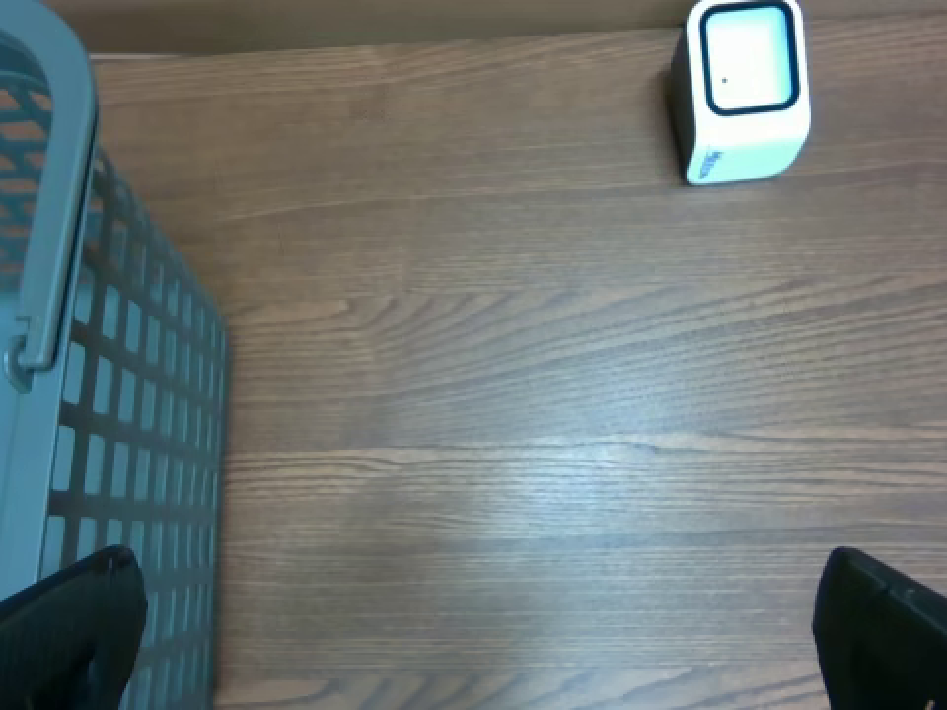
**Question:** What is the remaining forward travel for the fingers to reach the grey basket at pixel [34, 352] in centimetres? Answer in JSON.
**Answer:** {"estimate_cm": 13.3}

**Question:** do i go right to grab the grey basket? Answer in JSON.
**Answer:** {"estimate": false}

